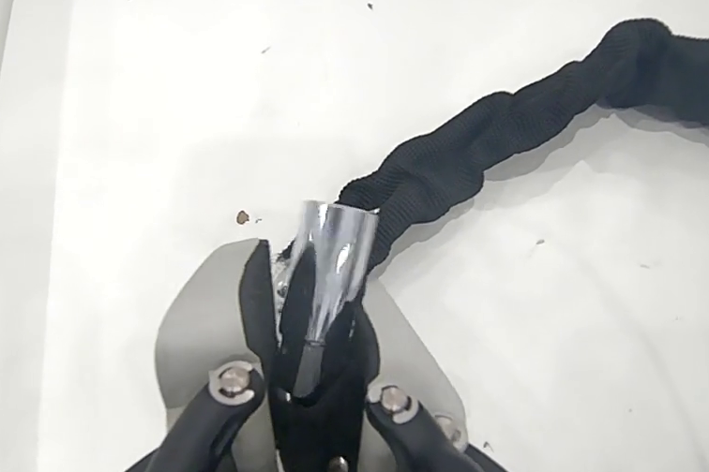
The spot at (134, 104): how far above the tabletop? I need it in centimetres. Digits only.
0.0
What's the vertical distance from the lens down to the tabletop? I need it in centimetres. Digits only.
13.1
